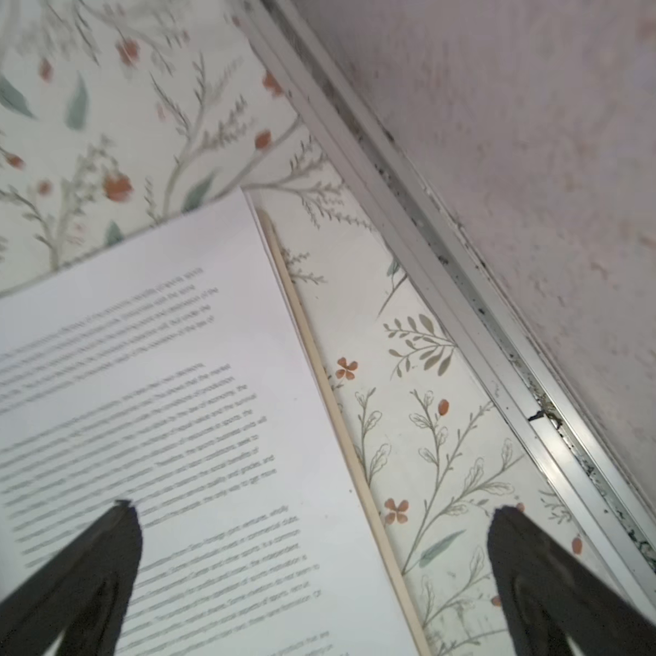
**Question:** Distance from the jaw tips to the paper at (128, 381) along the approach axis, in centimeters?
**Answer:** approximately 11 cm

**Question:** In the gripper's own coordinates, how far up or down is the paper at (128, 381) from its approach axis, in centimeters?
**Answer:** down 3 cm

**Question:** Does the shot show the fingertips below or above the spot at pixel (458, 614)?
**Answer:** above

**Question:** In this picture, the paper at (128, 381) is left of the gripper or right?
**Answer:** left

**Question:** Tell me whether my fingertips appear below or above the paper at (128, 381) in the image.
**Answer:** below

